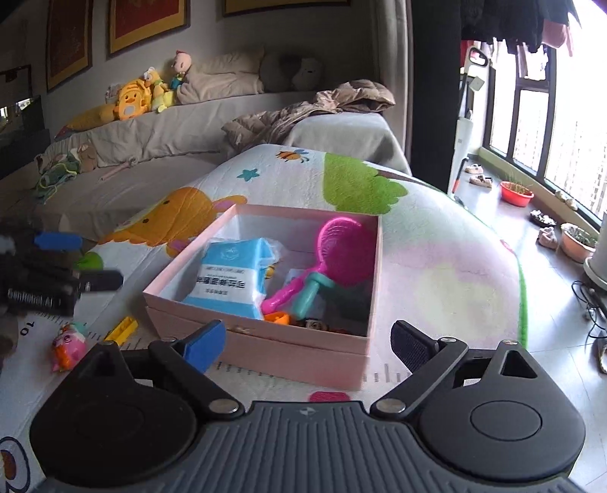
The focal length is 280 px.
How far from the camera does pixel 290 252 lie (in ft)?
1.25

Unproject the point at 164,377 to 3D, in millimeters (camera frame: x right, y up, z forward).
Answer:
(-42, -36, 71)

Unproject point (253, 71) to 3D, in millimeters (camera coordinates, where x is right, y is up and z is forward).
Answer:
(-264, 918, 1183)

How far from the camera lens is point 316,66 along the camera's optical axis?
1.16m

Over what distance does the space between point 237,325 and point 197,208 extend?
0.36m

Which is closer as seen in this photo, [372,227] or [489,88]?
[372,227]

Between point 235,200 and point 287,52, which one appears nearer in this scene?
point 235,200

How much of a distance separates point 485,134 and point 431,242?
3.77 meters

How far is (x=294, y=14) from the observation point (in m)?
1.08

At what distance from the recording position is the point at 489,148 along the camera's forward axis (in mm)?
2922

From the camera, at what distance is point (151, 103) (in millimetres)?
1331

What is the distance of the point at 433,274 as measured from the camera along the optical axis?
1.082ft

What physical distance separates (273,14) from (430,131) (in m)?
1.02

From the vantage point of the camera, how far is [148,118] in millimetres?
1274

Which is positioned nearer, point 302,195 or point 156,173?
point 302,195

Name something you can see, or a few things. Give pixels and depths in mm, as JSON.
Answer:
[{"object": "pink box", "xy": [261, 337], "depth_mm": 203}, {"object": "teal toy", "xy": [311, 292], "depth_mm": 261}, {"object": "brown jacket", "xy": [307, 110], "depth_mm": 738}, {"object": "grey sofa", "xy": [159, 129], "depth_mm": 1293}, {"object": "pink fan", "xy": [337, 246], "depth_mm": 342}, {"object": "yellow brick", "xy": [121, 330], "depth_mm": 256}]

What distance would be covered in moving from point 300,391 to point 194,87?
1.48 metres

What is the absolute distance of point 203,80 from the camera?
3.877 feet
